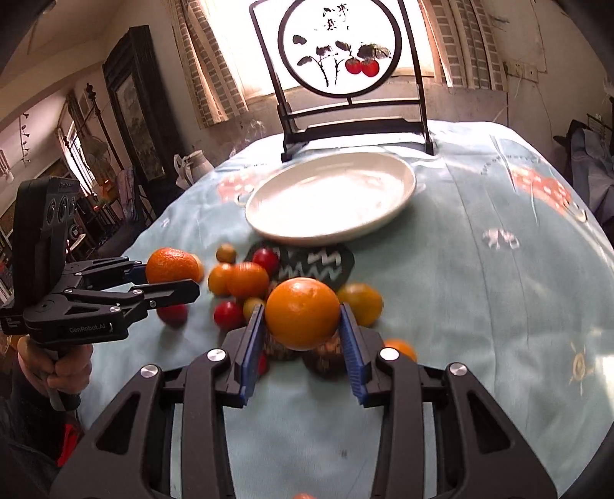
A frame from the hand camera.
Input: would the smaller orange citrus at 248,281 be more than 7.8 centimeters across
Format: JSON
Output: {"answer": false}
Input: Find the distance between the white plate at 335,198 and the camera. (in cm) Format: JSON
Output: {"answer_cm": 35.2}
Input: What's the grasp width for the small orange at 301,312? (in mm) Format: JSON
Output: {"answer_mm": 37}
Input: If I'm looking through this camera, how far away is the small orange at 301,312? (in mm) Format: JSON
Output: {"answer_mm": 106}
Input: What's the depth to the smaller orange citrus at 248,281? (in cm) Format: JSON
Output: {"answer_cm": 23.0}
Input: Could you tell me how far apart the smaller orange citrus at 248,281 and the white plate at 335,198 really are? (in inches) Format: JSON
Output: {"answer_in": 7.7}
